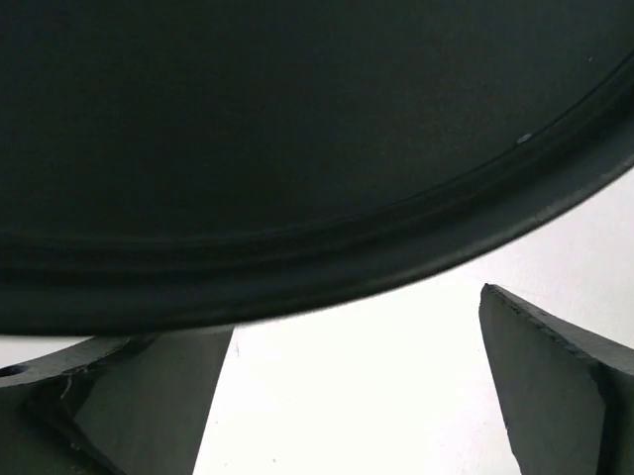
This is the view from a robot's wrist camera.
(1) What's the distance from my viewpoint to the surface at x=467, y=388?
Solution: 348 mm, roughly.
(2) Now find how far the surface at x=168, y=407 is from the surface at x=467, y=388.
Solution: Best guess: 307 mm.
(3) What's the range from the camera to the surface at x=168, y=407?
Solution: Looks like 103 mm.
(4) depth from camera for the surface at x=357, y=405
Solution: Maybe 338 mm.
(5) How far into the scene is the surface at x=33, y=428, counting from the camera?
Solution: 63 mm, roughly.
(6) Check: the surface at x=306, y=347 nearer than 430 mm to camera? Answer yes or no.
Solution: yes
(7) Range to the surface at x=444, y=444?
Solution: Maybe 349 mm.
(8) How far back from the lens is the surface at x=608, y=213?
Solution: The depth is 357 mm.
